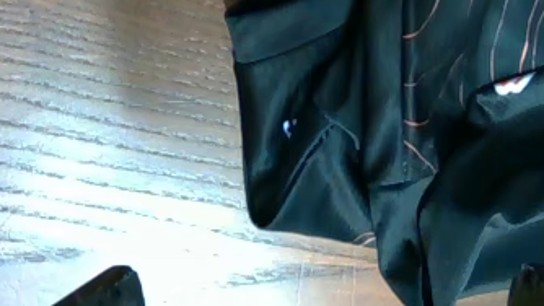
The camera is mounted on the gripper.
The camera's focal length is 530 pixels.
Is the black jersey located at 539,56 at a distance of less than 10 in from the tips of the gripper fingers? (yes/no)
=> yes
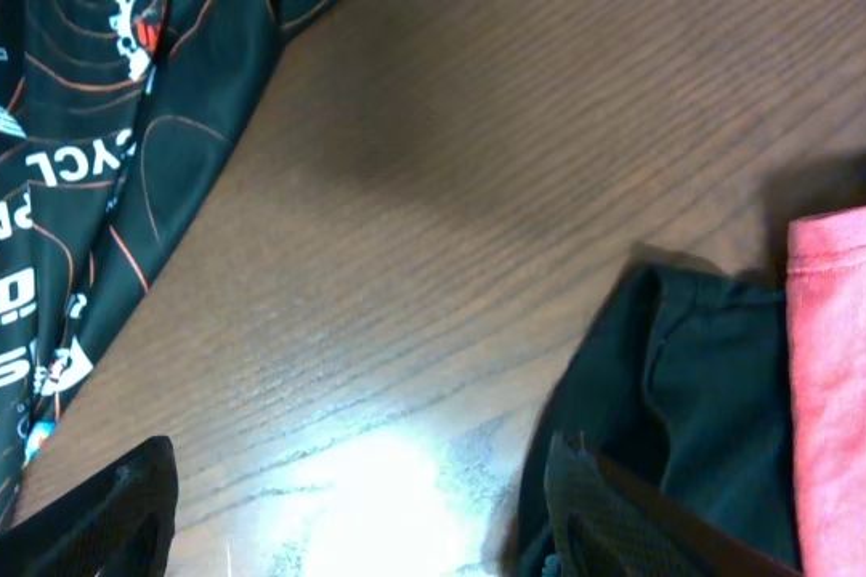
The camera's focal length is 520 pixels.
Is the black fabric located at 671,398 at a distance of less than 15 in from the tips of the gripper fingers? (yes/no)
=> yes
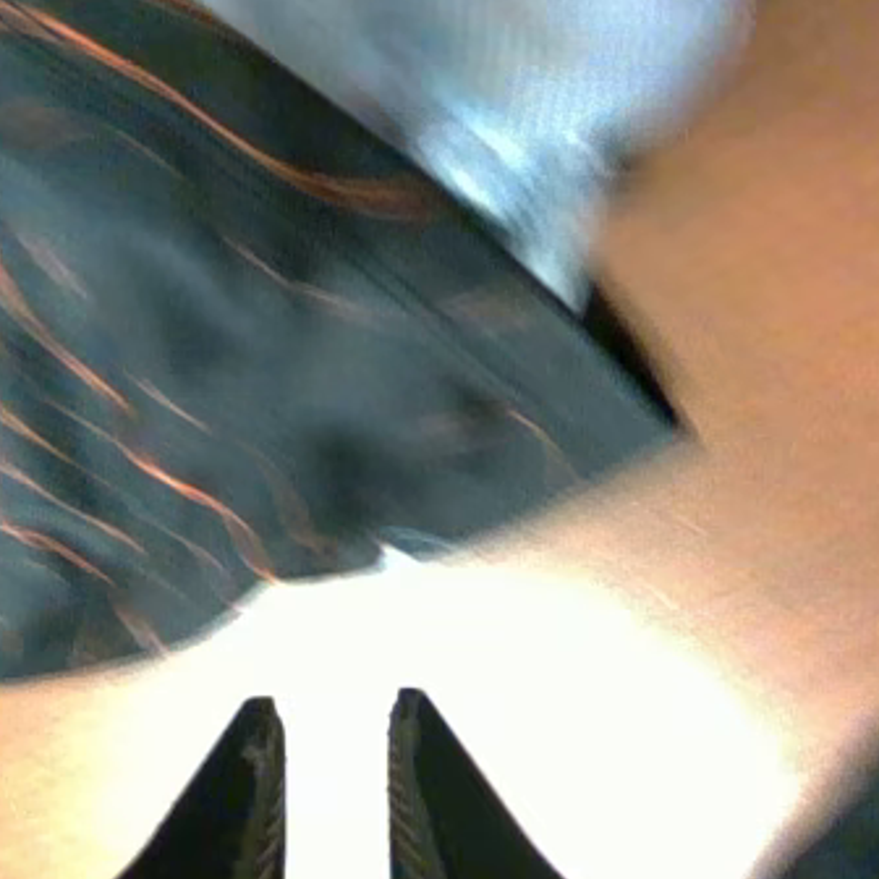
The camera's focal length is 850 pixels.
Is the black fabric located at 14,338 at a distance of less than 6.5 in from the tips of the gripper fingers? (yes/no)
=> yes
